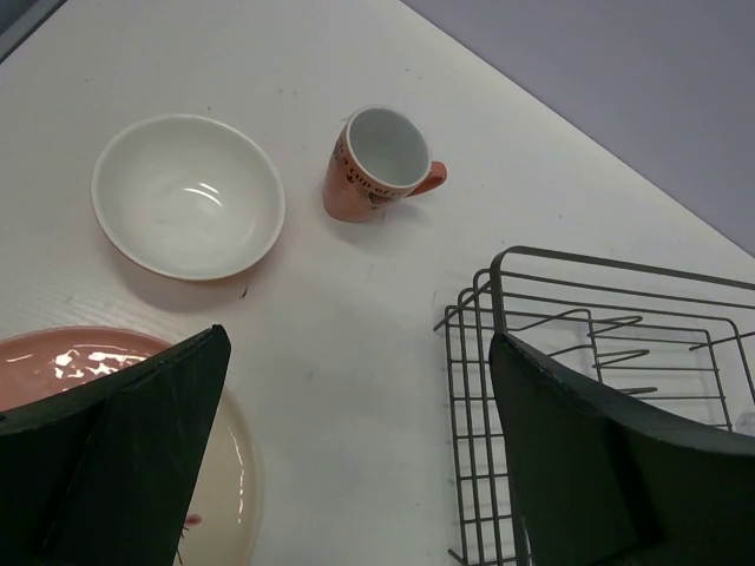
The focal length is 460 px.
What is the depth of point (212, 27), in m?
0.40
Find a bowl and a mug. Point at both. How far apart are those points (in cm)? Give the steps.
Bowl: pixel (190, 201), depth: about 33.6 cm
Mug: pixel (381, 164), depth: about 35.8 cm
Offset in the image plane: about 14.3 cm
Depth offset = 35.8 - 33.6 = 2.2 cm
Distance = sqrt(offset in the image plane^2 + depth offset^2) = sqrt(14.3^2 + 2.2^2) = 14.5 cm
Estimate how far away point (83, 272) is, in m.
0.30
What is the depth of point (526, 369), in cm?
11.4
